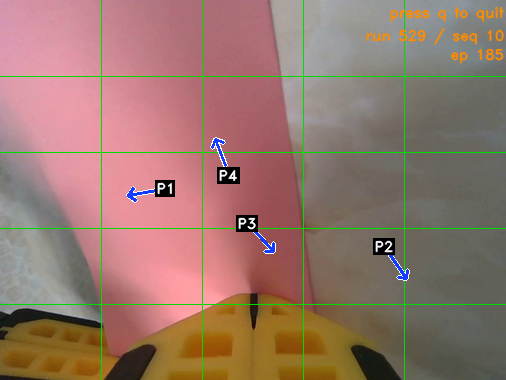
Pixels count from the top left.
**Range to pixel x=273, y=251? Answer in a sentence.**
The estimated depth of pixel x=273, y=251 from the camera is 9.4 cm.

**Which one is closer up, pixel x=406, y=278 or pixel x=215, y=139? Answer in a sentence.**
Between pixel x=406, y=278 and pixel x=215, y=139, the one that comes first in depth is pixel x=406, y=278.

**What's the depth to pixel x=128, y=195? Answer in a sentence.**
From the viewpoint of this photo, pixel x=128, y=195 is 13.0 cm away.

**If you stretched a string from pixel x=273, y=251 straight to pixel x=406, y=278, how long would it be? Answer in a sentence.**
The straight-line distance between pixel x=273, y=251 and pixel x=406, y=278 is 3.7 cm.

